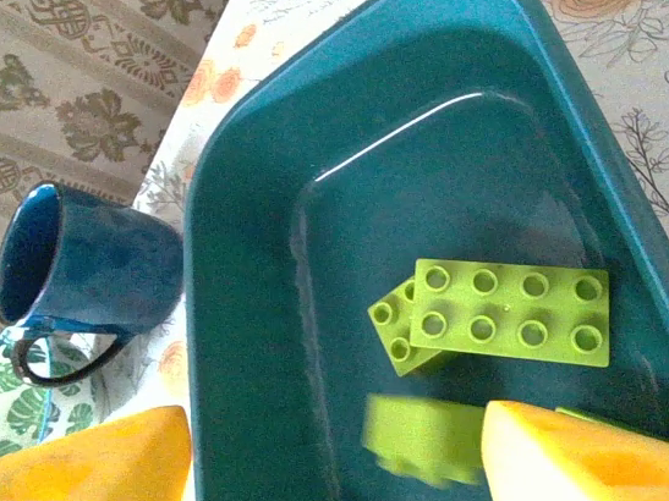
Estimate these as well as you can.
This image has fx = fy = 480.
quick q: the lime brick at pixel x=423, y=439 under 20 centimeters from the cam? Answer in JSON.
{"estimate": true}
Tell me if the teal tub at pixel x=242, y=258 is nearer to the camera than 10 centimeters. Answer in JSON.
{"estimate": false}
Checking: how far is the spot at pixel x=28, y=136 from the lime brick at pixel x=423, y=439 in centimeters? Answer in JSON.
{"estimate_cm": 40.0}
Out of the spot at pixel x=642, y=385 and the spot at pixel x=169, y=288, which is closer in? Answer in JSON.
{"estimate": "spot at pixel x=642, y=385"}
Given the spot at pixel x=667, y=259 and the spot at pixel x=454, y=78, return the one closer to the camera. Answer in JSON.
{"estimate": "spot at pixel x=667, y=259"}
